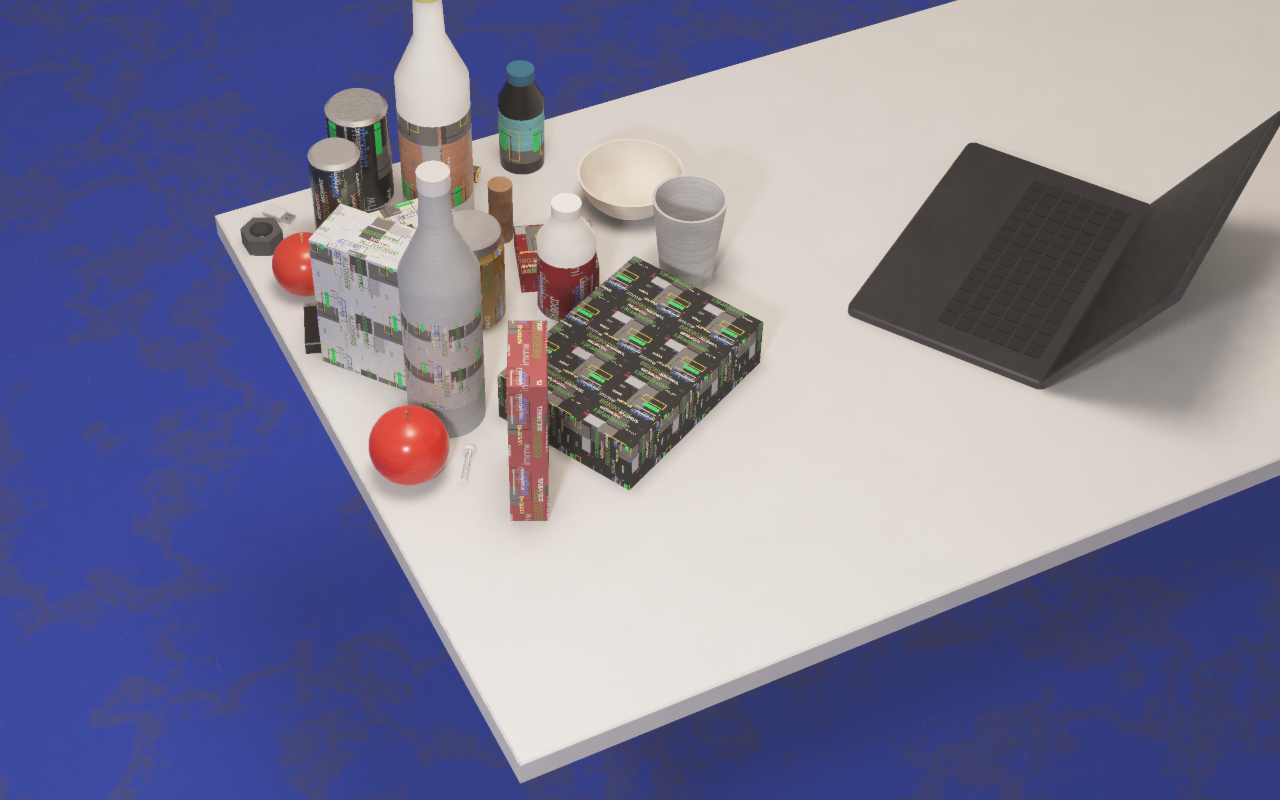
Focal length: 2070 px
Which of these two is further from the camera: the cylinder at 501,205, the box at 528,419? Reply in plain English. -> Probably the cylinder.
So is the bottle at 564,259 further from the camera than 1.2 m, would you say? Return a boolean. -> true
So how far away from us is the laptop at 1046,260 in this picture? Reply in plain English. -> About 2.19 m from the camera.
